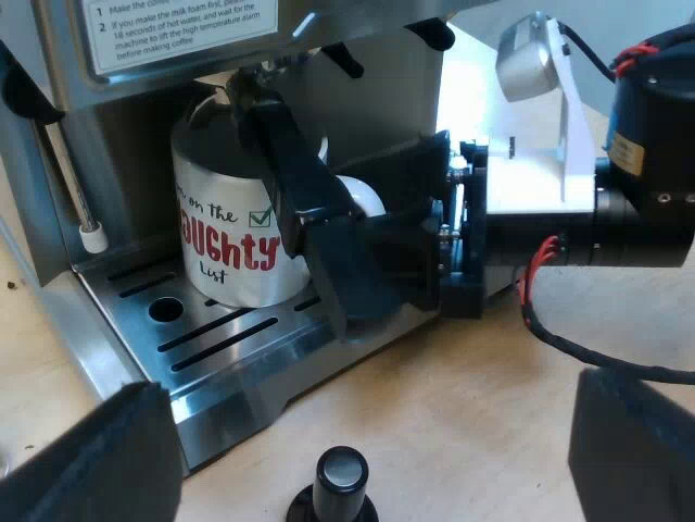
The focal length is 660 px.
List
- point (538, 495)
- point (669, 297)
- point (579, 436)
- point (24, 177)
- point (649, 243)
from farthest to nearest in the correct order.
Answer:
point (669, 297) → point (538, 495) → point (24, 177) → point (649, 243) → point (579, 436)

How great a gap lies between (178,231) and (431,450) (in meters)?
0.206

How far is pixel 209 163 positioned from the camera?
1.049 feet

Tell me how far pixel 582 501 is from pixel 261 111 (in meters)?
0.205

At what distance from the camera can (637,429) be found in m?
0.095

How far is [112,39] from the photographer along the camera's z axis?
0.202 metres

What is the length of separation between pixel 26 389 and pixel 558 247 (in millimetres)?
313

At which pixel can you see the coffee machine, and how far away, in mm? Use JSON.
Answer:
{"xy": [65, 141], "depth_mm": 327}

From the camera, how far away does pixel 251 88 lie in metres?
0.279

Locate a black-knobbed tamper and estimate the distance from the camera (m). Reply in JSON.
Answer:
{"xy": [340, 479], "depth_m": 0.303}

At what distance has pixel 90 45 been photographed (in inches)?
7.85

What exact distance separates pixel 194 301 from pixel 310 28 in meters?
0.187

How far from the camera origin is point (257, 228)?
13.24 inches

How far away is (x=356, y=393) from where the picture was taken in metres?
0.418

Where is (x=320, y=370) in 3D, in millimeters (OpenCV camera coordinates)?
(-21, 54, 385)

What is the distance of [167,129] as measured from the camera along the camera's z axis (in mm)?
363

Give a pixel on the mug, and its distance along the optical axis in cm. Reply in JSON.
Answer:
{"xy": [234, 234], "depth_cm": 33.9}

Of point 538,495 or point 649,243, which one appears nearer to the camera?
point 649,243

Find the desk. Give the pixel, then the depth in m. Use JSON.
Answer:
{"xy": [467, 381], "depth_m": 0.435}

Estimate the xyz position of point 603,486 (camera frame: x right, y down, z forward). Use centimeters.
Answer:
(4.0, 3.4, 10.7)

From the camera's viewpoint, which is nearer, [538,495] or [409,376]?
[538,495]
